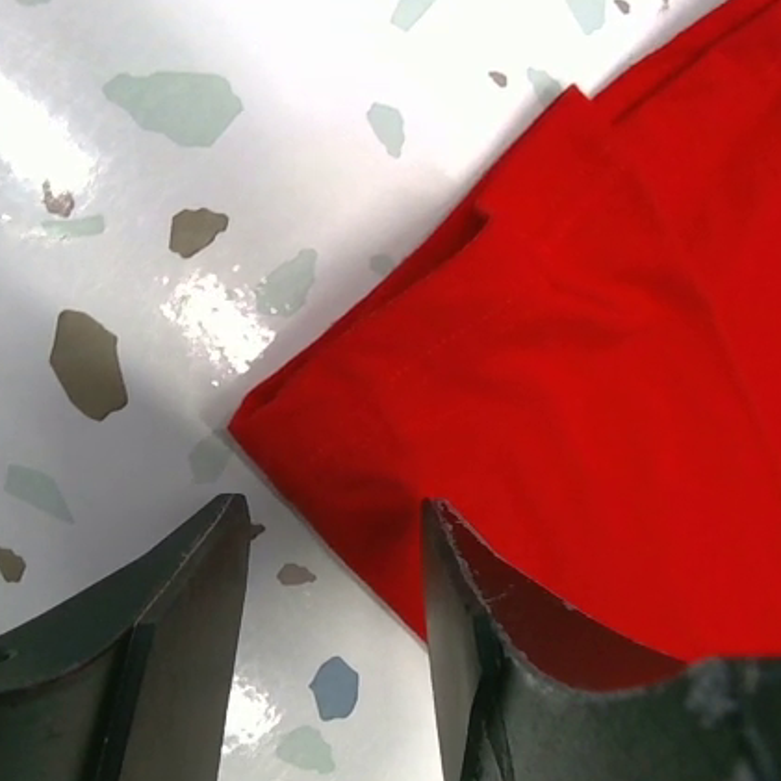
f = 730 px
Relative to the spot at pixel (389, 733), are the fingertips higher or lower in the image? Higher.
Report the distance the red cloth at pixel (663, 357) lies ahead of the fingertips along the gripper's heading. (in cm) 5.4 centimetres.
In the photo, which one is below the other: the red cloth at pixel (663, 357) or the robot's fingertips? The robot's fingertips.
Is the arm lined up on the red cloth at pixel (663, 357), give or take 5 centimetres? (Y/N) N.
